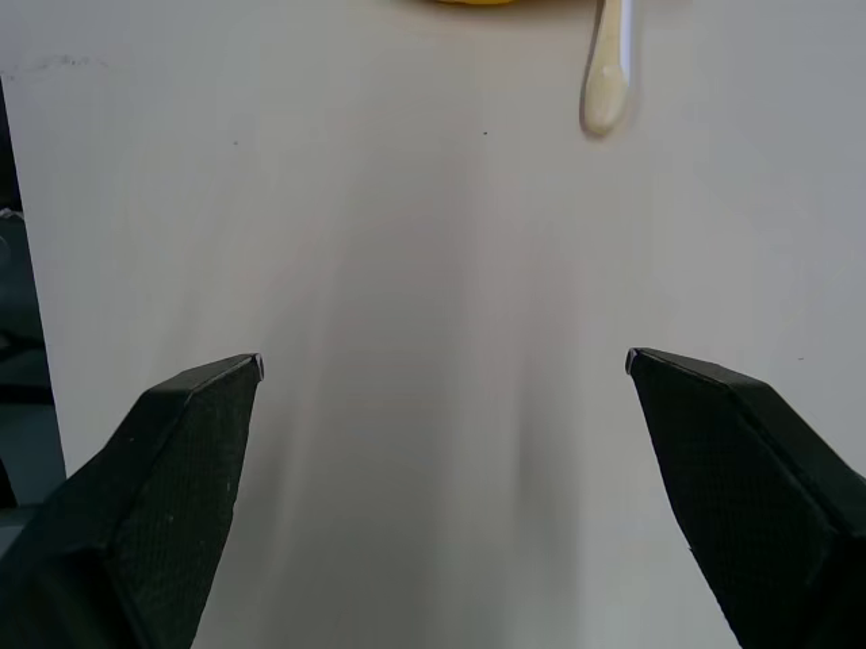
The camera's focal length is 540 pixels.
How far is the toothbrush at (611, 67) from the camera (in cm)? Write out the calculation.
Actual size ~ 1.6 cm
Edge pixels: (590, 65), (629, 69)
Size in pixels = sqrt((629 - 590)**2 + (69 - 65)**2) = 39 px
Depth = focal length * actual size / size in pixels = 540 * 1.6 / 39 = 22.2 cm
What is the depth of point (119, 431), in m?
0.067
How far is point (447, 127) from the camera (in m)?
0.232
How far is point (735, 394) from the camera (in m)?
0.072
